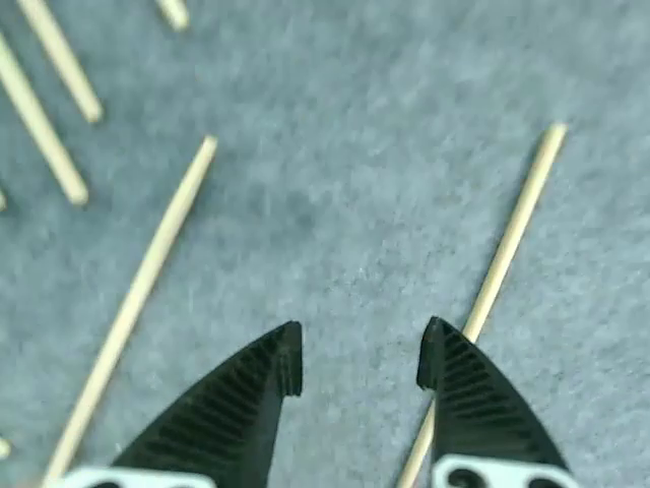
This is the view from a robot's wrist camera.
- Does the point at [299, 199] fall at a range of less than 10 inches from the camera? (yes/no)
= yes
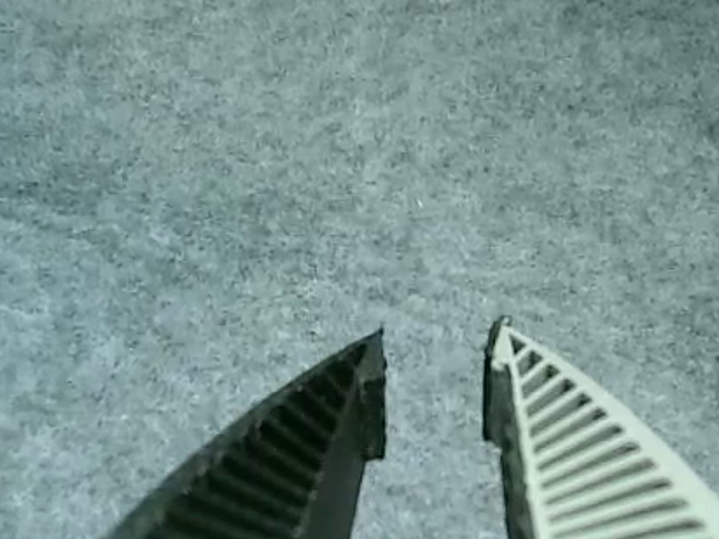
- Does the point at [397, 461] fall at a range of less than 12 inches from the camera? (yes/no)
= yes
